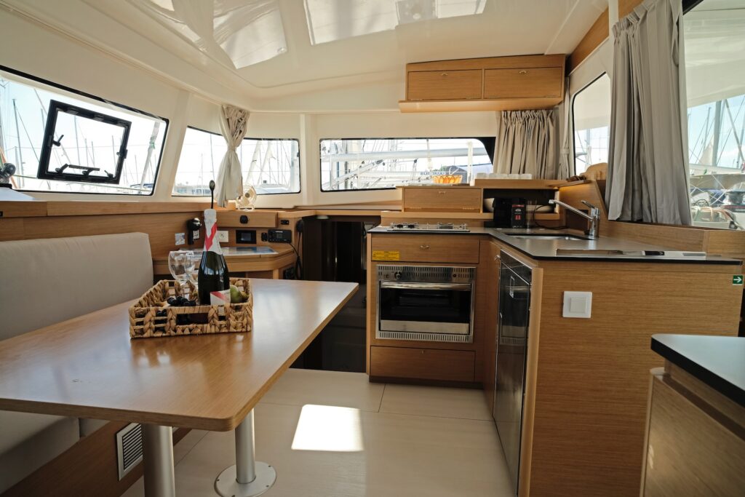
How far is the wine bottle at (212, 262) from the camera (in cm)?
121.5
